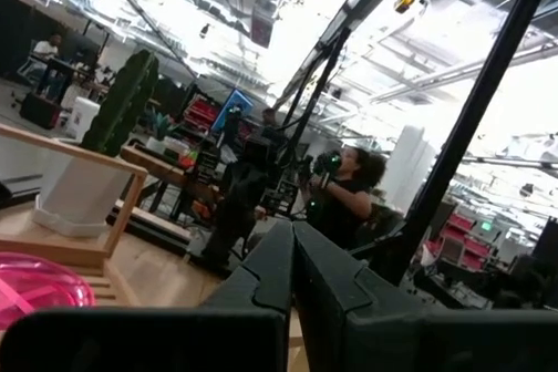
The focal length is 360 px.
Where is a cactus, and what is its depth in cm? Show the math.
Location: (123, 106)
Opposite edges: (107, 95), (141, 113)
Size in pixels = √((141 - 107)² + (113 - 95)²) = 38 px
Physical size ≈ 6.6 cm
Distance = focal length · physical size / size in pixels = 360 · 6.6 / 38 = 62.5 cm
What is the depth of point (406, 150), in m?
5.113
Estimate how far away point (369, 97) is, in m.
5.349
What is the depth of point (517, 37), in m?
0.740
